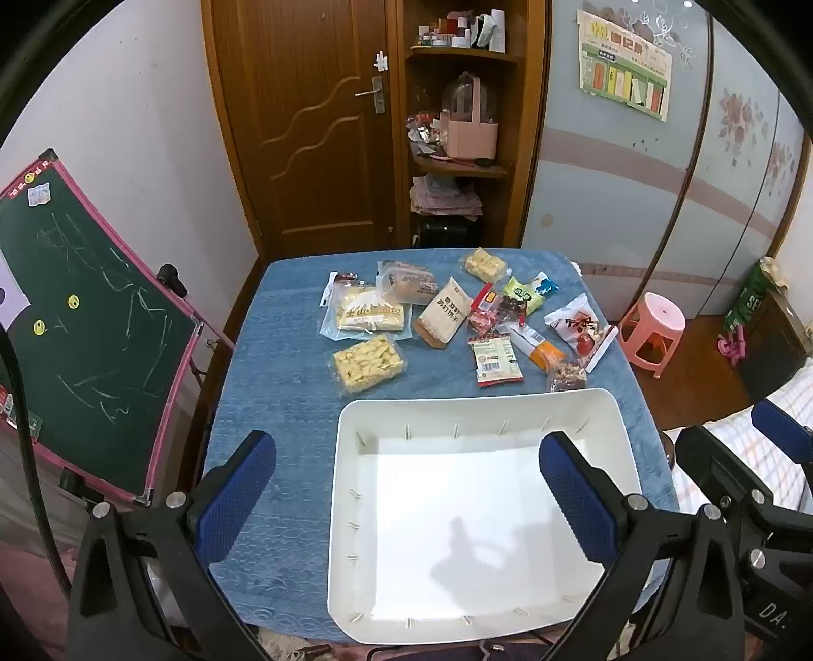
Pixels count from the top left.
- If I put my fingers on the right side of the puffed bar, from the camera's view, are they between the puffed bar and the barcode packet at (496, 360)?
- Yes
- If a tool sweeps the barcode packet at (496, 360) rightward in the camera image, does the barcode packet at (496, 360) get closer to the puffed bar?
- No
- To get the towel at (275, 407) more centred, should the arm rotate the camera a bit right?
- No
